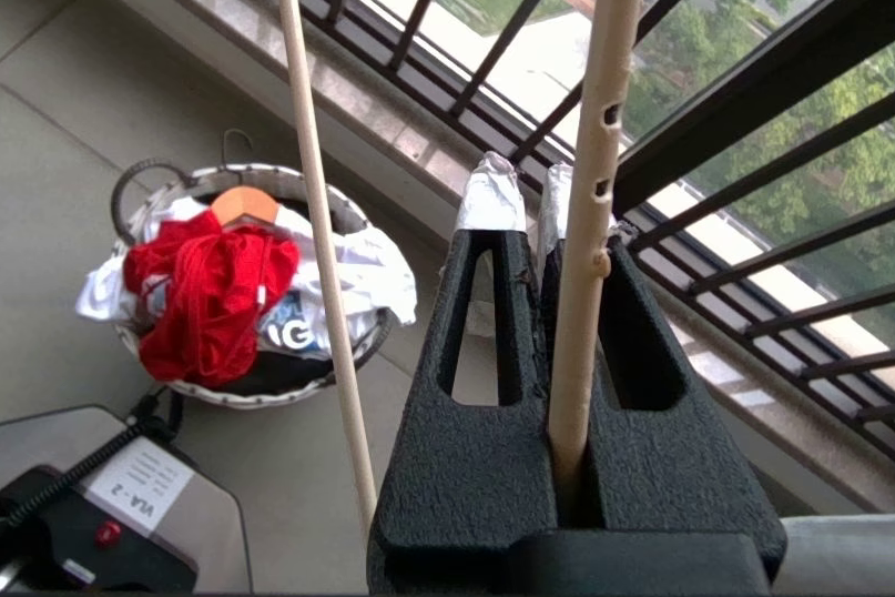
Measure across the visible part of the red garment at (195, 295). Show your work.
Physical span ≈ 20.5 cm
Edge pixels: (157, 379), (225, 231)
Span in the image = sqrt((225 - 157)^2 + (379 - 231)^2) = 163 px
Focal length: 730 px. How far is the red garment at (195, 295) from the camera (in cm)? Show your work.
Depth = focal length * physical span / span in the image = 730 * 20.5 / 163 = 91.8 cm
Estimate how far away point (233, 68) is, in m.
1.289
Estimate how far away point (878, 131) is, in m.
0.813
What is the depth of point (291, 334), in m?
0.988
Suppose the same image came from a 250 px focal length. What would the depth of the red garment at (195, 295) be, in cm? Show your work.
Depth = focal length * physical span / span in the image = 250 * 20.5 / 163 = 31.4 cm
